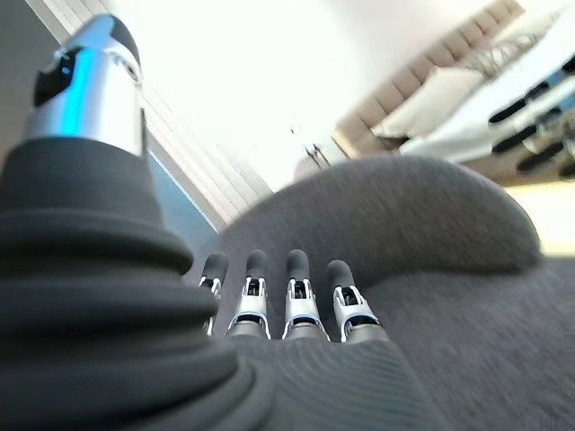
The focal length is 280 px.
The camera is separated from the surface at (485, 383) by 0.396 m.
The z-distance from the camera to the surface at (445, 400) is 0.411 m.
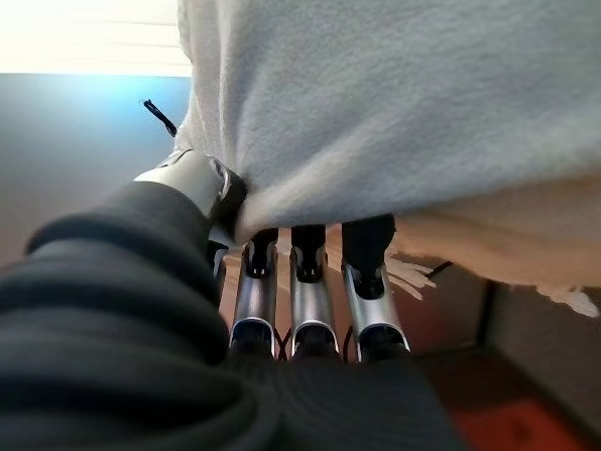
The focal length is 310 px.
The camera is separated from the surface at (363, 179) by 0.093 m.
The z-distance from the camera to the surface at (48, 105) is 0.604 m.
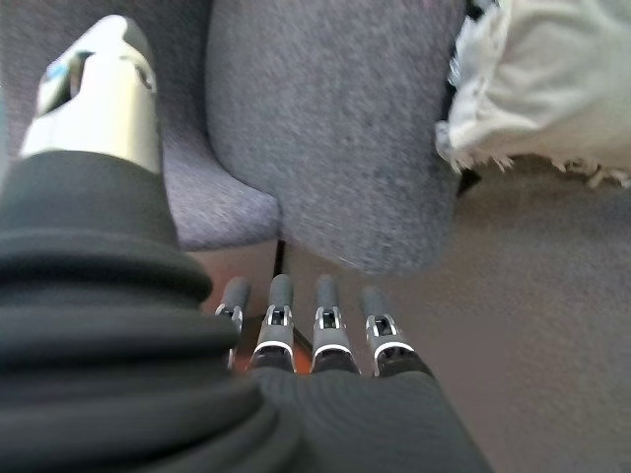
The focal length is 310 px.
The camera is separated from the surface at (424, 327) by 0.743 m.
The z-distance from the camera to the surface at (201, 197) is 0.457 m.
